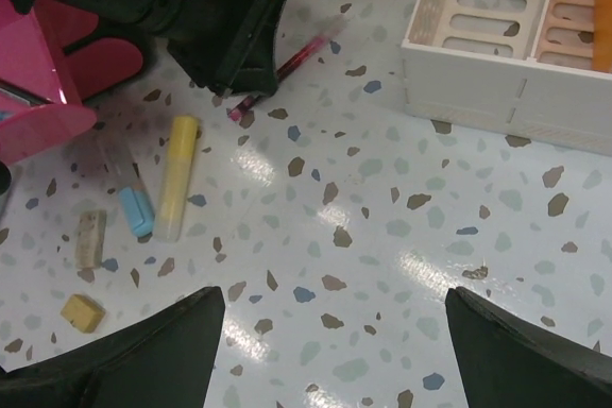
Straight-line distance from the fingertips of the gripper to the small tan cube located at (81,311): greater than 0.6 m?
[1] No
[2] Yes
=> 1
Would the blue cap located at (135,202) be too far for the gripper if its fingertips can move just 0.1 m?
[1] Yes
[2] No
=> 1
